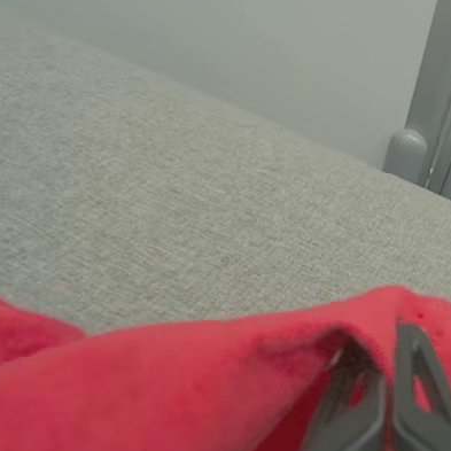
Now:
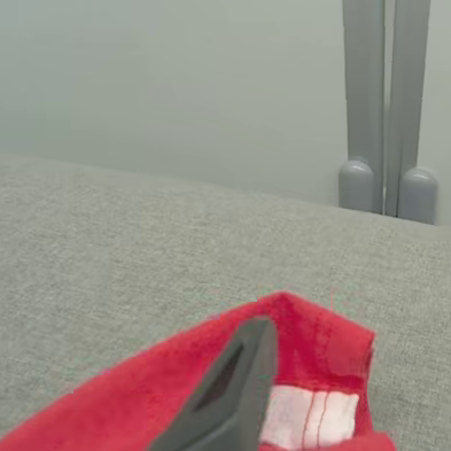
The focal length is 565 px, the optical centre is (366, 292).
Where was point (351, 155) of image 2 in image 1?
[409, 124]
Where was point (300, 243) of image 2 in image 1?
[378, 218]
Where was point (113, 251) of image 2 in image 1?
[170, 178]
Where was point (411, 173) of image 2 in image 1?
out of view
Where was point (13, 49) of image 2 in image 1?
out of view
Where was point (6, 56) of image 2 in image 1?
out of view
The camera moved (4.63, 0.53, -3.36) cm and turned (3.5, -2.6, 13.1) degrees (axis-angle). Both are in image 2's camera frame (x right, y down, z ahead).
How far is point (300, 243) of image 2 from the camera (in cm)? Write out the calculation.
Same point in image 1: (378, 218)
Lens distortion: small
Corrected for the turn = (378, 218) rotated by (-3.5, 2.6, -13.1) degrees = (390, 249)
Shift in x = 390 − 300 = 90 px
Pixels from centre = 390 − 366 = 24 px
Depth = (focal length × move right − pixels from centre × move ahead) ÷ shift = (565 × 4.63 − 24 × (-3.36)) ÷ 90 = (2615.95 − (-80.64)) ÷ 90 = 2696.59 ÷ 90 = 30.0 cm
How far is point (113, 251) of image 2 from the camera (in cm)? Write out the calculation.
Same point in image 1: (170, 178)
Lens distortion: small
Corrected for the turn = (170, 178) rotated by (-3.5, 2.6, -13.1) degrees = (183, 258)
Shift in x = 183 − 113 = 70 px
Pixels from centre = 183 − 366 = -183 px
Depth = (focal length × move right − pixels from centre × move ahead) ÷ shift = (565 × 4.63 − (-183) × (-3.36)) ÷ 70 = (2615.95 − 614.88) ÷ 70 = 2001.07 ÷ 70 = 28.6 cm
